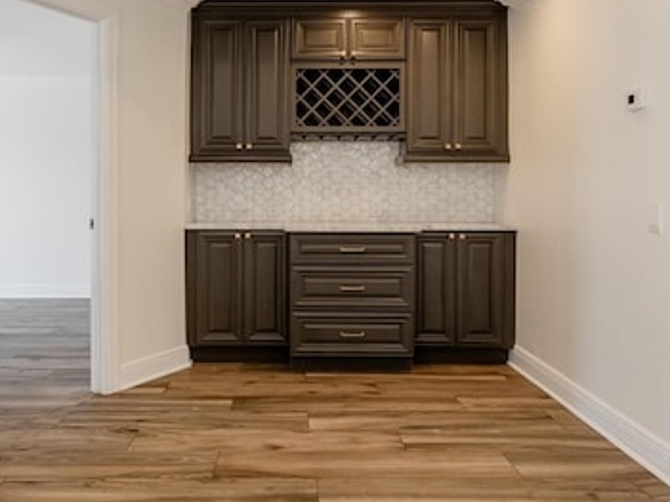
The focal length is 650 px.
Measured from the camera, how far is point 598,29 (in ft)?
10.1

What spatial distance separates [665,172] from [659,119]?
0.21 meters

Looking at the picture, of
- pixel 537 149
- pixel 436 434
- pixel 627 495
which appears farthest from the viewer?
pixel 537 149

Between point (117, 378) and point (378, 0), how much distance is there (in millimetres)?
2925

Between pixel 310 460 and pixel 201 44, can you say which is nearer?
pixel 310 460

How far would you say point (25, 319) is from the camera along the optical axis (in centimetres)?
578

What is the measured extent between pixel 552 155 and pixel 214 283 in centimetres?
221

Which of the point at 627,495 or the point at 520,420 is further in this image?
the point at 520,420

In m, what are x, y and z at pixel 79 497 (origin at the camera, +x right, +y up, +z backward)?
(-0.94, -0.90, -2.40)

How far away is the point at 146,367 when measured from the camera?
12.8 ft

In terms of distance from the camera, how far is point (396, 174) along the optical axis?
4.73 metres

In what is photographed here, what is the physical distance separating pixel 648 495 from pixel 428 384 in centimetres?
152

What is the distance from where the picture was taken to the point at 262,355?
175 inches

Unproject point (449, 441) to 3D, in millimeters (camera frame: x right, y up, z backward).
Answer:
(505, -847, -3026)

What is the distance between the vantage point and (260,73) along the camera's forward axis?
431cm

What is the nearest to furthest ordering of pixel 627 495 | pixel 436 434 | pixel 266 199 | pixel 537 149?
1. pixel 627 495
2. pixel 436 434
3. pixel 537 149
4. pixel 266 199

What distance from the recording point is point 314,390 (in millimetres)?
3795

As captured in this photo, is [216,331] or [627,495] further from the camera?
[216,331]

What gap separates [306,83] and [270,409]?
2208 mm

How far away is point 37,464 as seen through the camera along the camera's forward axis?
2.67 metres

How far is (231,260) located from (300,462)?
1776 millimetres

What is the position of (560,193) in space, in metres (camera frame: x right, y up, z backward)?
(1.22, 0.32, -3.62)

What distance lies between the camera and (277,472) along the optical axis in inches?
104
